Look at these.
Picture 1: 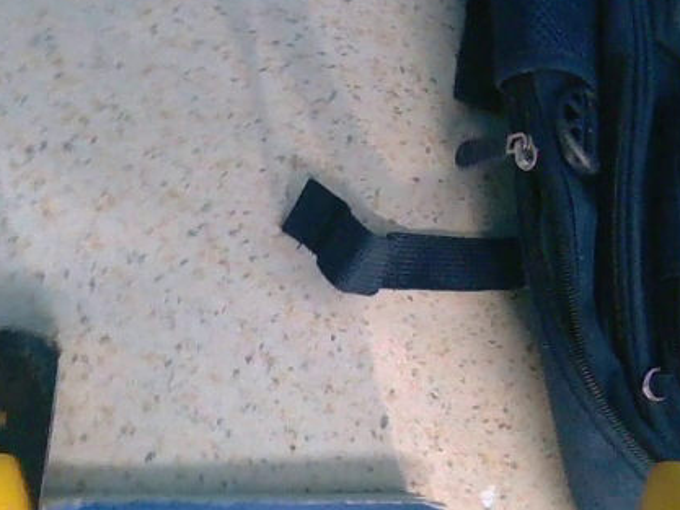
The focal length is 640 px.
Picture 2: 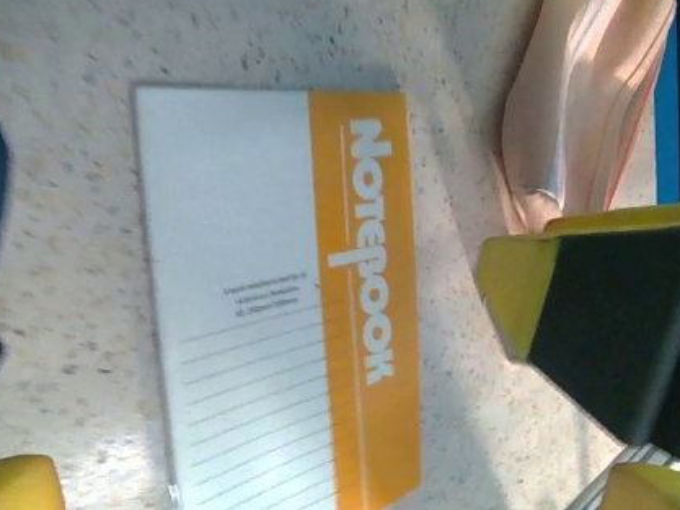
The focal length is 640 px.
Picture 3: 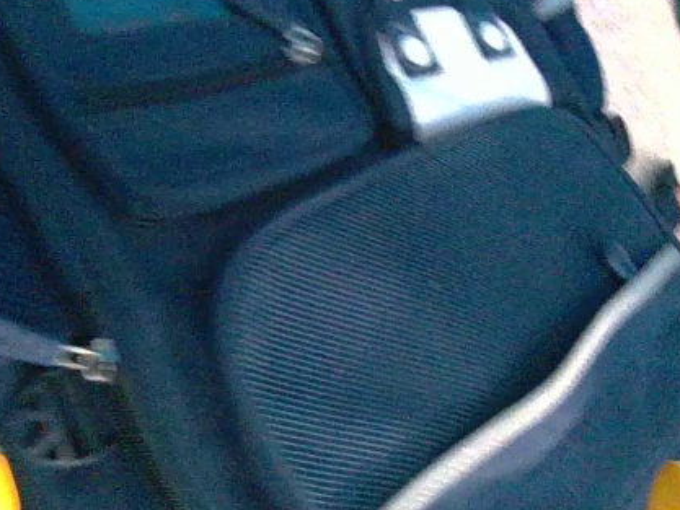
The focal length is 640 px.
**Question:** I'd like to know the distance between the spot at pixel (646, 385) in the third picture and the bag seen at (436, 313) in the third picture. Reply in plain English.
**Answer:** ~11.1 cm

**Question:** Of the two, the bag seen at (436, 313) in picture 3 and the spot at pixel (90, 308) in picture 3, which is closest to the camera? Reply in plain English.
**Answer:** It's the spot at pixel (90, 308) in picture 3.

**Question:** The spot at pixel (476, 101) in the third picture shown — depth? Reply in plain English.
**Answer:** Roughly 29.5 cm from the viewpoint.

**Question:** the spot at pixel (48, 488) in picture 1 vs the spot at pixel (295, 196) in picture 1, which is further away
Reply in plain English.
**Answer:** Looks like the spot at pixel (295, 196) in picture 1.

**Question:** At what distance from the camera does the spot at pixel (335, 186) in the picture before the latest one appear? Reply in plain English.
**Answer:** Roughly 27.7 cm.

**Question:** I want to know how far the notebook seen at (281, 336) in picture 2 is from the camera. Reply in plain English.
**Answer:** About 26.2 cm.

